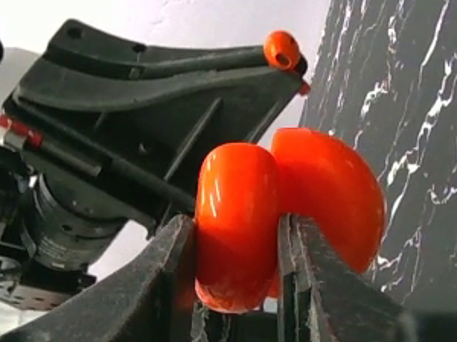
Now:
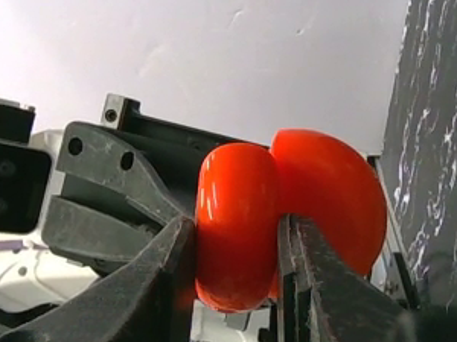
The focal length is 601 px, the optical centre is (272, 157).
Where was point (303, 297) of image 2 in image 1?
on the gripper
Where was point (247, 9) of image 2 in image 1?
[168, 22]
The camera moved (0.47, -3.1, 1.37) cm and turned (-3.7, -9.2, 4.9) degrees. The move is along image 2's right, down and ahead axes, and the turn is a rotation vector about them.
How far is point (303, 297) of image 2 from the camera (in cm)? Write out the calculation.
In image 1: it moves with the camera, so can't triangulate
Estimated depth ≈ 9.3 cm
